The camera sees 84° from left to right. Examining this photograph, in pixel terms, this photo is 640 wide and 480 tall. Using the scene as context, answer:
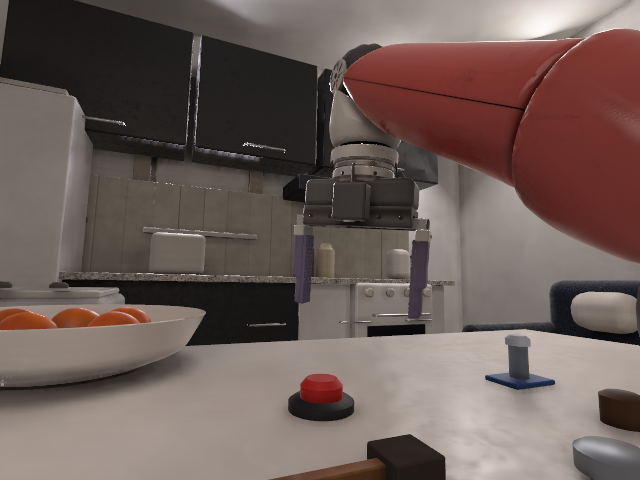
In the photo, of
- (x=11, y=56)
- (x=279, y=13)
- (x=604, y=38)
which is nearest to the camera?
(x=604, y=38)

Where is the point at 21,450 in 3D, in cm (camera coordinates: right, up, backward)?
(-26.3, -18.5, -31.2)

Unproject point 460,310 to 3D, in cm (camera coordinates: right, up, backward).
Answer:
(149.7, -75.1, -377.3)

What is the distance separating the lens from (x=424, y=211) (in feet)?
12.20

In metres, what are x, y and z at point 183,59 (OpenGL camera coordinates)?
(-0.962, 1.272, -2.497)

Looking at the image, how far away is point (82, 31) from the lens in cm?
226.7

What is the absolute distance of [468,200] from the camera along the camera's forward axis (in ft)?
12.47

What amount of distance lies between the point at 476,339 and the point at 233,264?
2.14 metres

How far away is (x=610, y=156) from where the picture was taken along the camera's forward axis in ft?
0.42

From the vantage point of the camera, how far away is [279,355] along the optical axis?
72.8 cm

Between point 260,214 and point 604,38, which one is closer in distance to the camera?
point 604,38

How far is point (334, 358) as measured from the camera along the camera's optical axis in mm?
709

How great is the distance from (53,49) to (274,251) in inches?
76.96

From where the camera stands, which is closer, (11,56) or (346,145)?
(346,145)

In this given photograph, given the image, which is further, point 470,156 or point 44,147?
point 44,147

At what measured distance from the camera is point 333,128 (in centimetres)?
35.5

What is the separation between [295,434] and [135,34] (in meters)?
2.85

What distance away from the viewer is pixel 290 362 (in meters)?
0.67

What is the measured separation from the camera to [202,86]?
2529 millimetres

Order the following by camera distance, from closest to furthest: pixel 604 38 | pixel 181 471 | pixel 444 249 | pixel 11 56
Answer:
pixel 604 38, pixel 181 471, pixel 11 56, pixel 444 249

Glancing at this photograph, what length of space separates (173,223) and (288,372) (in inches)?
92.64

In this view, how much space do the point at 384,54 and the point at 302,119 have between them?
2.65 meters

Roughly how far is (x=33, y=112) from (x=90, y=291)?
121.0 centimetres
